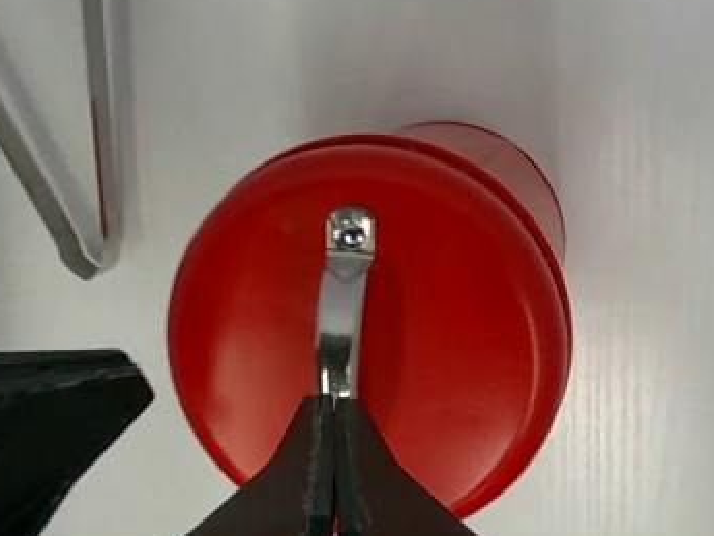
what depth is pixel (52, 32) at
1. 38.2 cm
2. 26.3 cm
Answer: 1
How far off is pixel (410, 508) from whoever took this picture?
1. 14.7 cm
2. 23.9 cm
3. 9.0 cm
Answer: 3
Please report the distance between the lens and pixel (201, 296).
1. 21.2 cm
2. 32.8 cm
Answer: 1
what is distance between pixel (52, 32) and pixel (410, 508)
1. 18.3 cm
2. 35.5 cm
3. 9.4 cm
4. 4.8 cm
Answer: 2
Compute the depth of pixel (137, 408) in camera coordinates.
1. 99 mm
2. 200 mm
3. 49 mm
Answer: 2
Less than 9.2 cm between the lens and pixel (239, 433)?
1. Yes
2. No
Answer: 2
